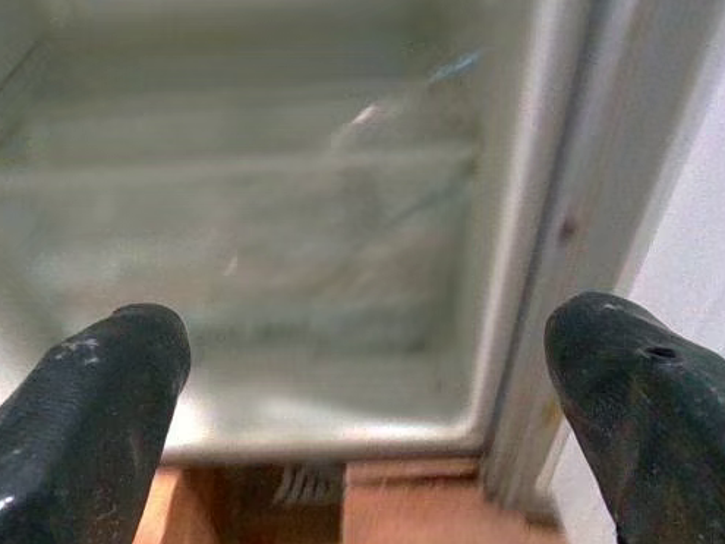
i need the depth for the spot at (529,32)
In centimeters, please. 30.0 centimeters
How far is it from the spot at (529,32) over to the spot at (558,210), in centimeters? 8.9 centimeters
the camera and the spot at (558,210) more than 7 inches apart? yep
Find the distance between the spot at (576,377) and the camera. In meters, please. 0.092 meters
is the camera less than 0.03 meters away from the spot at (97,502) nope
